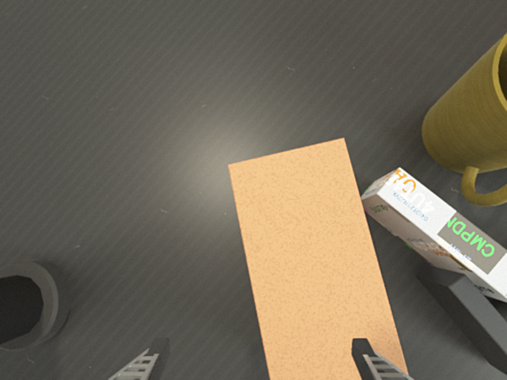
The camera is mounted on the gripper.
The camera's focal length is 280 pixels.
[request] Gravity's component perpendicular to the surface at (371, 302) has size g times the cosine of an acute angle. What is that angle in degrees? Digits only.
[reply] 0
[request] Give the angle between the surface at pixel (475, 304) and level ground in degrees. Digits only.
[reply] 0
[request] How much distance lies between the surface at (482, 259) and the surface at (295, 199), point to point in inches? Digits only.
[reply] 5
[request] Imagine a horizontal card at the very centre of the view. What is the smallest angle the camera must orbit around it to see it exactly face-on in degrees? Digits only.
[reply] 10
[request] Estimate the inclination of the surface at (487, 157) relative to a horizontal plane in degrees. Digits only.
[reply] 87
